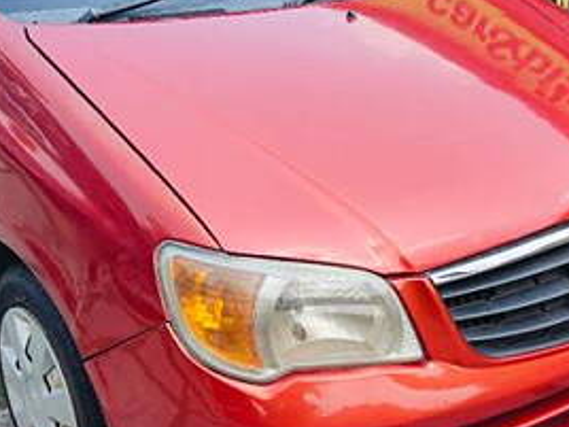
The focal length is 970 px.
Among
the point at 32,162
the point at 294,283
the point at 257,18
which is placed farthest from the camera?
the point at 257,18

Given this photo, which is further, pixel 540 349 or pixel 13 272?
pixel 13 272

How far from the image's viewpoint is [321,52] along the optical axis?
7.23 ft

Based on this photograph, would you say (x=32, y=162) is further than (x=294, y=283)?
Yes

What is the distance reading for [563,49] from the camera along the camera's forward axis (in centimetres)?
239

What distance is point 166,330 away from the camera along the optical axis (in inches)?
66.0

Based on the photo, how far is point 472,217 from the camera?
1.73 metres

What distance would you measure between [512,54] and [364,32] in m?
0.36

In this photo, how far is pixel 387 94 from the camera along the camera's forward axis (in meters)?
2.06

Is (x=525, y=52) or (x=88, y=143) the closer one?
(x=88, y=143)

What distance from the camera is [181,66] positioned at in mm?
2078

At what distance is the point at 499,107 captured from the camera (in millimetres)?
2050

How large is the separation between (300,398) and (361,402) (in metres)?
0.10

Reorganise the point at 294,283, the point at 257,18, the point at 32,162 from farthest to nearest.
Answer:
the point at 257,18 > the point at 32,162 > the point at 294,283

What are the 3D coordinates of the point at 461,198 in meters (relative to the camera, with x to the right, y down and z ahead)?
(0.33, -0.03, 1.76)

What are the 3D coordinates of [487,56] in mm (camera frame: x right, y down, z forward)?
(481, -373, 2268)

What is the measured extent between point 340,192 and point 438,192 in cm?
18

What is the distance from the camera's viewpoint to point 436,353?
5.47 ft

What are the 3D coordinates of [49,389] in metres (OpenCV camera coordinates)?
(-0.49, 0.37, 2.10)

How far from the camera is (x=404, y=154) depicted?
1.86 meters

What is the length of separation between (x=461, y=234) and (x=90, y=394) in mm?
780

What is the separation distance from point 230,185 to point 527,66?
884 mm

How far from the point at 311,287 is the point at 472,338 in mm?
310
